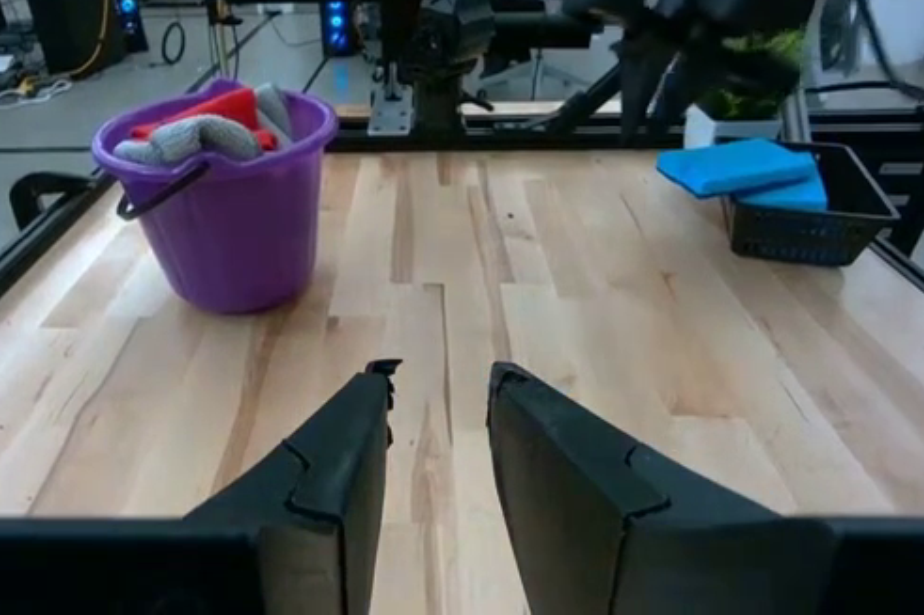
[request] Does pointing the jaws straight at the grey cloth near <168, 136> require an upward or a downward shift in the gripper camera image?
[reply] up
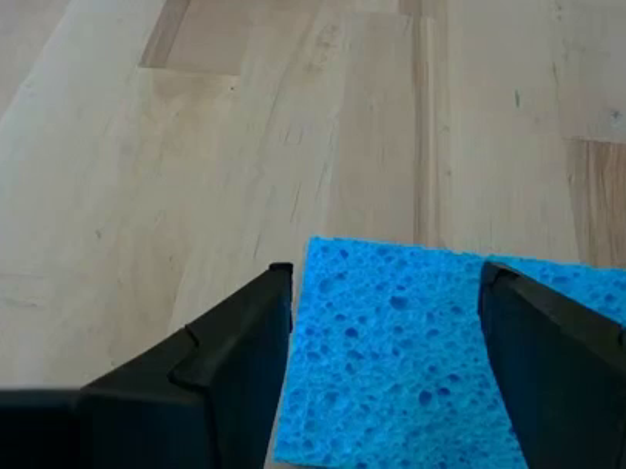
[request] Does pointing the jaws straight at the blue sponge near <440, 346> require an upward or a downward shift in the gripper camera image?
[reply] down
